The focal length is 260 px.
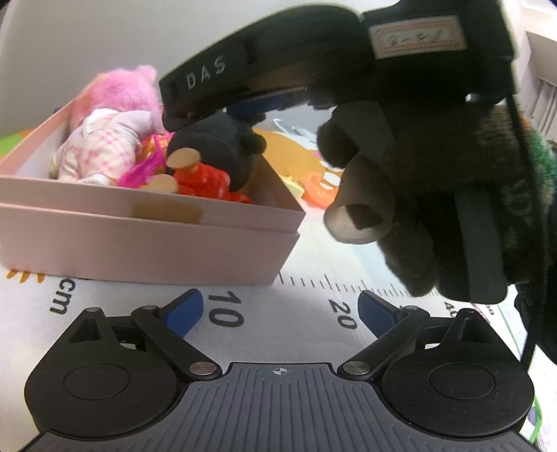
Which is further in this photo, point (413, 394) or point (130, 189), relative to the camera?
point (130, 189)

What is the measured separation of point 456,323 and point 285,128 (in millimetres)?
993

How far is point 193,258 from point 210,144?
0.073 metres

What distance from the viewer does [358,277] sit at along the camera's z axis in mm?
263

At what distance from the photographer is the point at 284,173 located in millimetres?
402

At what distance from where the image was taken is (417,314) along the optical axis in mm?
89

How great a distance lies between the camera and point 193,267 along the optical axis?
0.514 ft

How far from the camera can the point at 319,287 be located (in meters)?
0.223

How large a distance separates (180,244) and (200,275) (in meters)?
0.032

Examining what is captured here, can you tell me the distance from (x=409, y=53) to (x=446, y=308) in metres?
0.334

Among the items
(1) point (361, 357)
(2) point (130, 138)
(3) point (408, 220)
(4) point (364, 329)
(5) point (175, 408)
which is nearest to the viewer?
(5) point (175, 408)

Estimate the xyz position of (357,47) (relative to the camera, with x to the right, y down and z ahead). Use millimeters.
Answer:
(23, -54, 61)

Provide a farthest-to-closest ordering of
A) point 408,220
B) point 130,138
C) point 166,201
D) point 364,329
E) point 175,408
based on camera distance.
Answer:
1. point 364,329
2. point 130,138
3. point 166,201
4. point 408,220
5. point 175,408

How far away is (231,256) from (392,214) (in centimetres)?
10.3

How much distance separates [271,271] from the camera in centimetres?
18.8

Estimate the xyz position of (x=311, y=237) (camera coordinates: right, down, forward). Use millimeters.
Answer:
(36, 9, 289)

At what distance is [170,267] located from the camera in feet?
0.492

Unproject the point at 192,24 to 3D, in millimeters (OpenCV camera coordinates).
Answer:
(-358, -845, 776)

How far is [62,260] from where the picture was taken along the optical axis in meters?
0.111

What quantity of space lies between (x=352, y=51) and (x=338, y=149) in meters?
0.058

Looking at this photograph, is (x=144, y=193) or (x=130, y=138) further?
(x=130, y=138)

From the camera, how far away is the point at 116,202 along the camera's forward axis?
0.361 feet

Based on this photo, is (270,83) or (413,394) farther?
(270,83)
